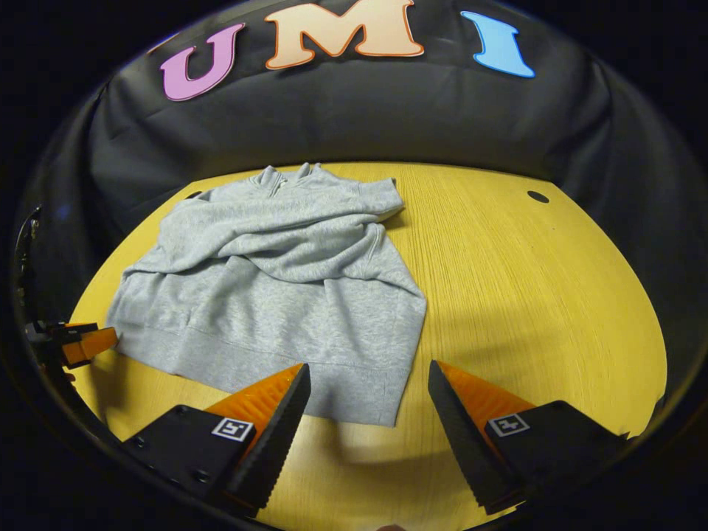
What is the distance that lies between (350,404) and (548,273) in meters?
0.286

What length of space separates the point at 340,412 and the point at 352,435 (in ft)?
0.076

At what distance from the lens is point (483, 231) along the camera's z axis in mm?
299

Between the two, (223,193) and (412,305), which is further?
(223,193)

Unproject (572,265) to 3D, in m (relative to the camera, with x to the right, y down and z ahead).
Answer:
(0.316, -0.003, 0.233)

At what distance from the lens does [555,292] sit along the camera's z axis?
0.675 feet

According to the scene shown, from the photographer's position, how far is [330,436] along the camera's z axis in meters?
0.130

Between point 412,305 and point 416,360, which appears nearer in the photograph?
point 416,360

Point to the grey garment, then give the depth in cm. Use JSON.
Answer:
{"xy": [279, 273], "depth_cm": 24.5}

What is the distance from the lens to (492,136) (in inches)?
16.07

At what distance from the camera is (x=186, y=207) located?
29.8 cm

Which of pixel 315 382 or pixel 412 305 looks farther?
pixel 412 305

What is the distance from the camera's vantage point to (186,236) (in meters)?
0.275

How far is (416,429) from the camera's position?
0.129 m

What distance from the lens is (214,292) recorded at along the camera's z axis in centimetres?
21.3

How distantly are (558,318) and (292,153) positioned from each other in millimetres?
646

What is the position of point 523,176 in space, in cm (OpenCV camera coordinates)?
(44.5, -27.5, 46.6)

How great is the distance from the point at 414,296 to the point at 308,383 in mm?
133
